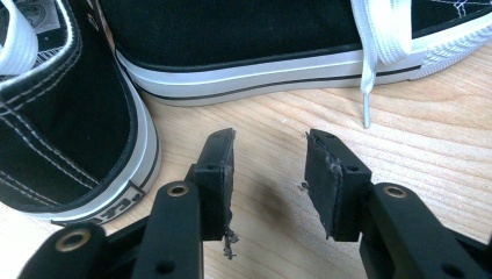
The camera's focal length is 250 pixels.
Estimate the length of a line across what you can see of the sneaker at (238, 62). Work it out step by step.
True span ~ 18.9 cm
Endpoints: (122, 62), (453, 62)
Apparent span = 453 - 122 = 331 px
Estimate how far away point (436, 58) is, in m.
0.140
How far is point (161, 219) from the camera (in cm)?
5.9
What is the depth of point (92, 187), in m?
0.095
